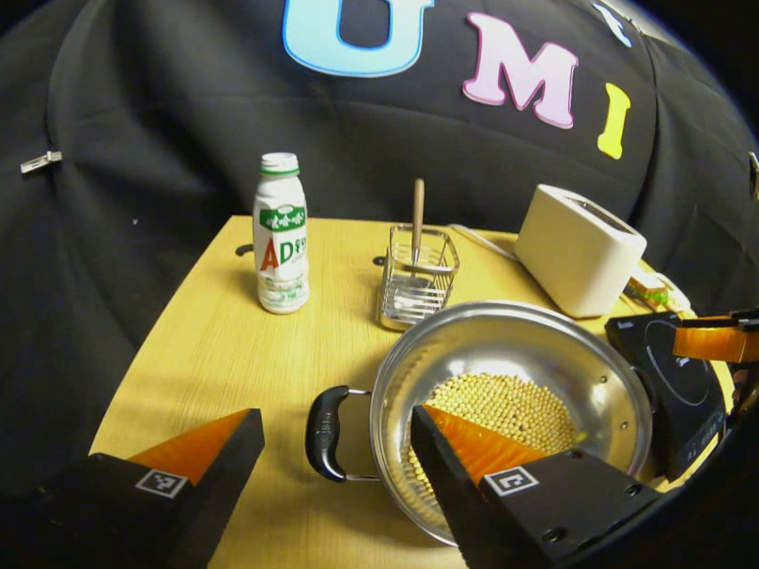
Q1. The wooden table at (223,346) is how far from the camera?
A1. About 29.5cm.

Q2. How wide does the bottle at (280,233) measure?
A2. About 5.3cm.

Q3. Measure the steel pot at (514,364) to the wooden table at (223,346), straight line.
A3. About 31.0cm.

